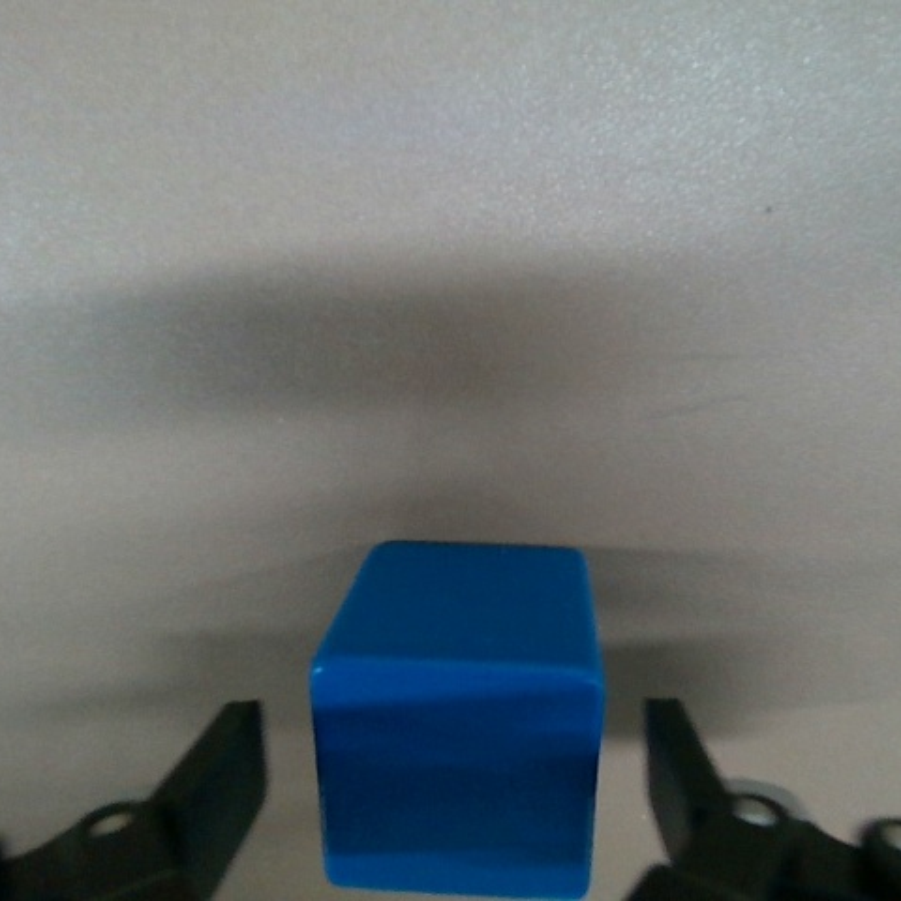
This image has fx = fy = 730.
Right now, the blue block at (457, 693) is 0.042 meters from the gripper tips.
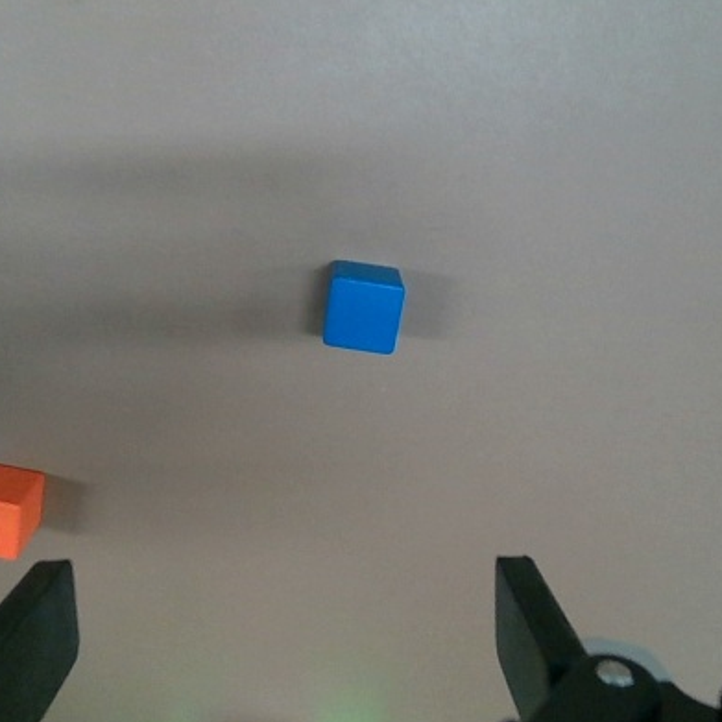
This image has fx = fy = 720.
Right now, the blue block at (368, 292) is 0.327 meters from the gripper tips.
